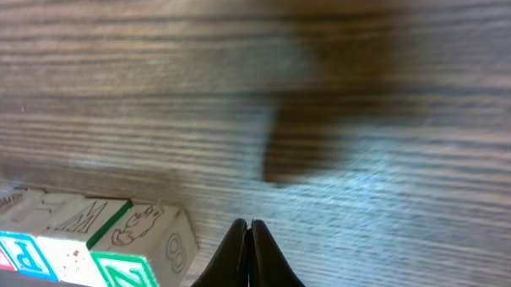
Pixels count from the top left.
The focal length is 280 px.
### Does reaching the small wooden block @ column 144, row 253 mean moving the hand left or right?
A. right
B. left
B. left

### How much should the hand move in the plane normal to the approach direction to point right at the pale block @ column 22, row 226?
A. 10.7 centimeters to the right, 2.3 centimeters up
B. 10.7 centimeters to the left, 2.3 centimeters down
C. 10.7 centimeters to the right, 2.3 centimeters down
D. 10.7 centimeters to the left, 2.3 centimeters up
B. 10.7 centimeters to the left, 2.3 centimeters down

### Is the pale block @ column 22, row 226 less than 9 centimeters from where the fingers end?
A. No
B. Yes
A. No

